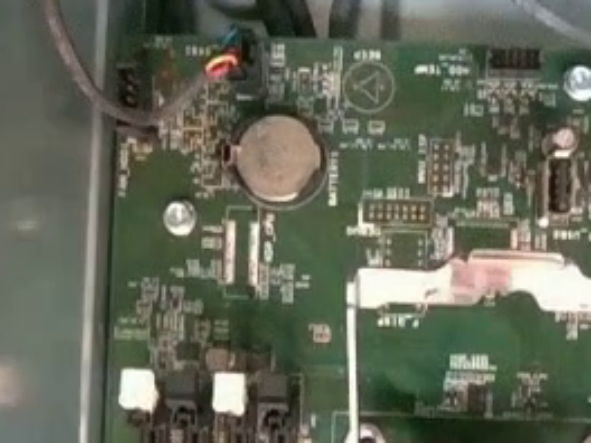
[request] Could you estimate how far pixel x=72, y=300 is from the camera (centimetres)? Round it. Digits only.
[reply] 21
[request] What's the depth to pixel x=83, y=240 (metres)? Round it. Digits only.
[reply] 0.21
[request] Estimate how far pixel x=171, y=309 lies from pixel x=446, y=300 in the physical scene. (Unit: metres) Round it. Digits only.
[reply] 0.07
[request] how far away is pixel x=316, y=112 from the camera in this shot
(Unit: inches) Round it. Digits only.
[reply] 9
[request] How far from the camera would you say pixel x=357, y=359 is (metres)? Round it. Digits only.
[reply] 0.21
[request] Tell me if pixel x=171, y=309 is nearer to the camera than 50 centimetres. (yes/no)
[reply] Yes.
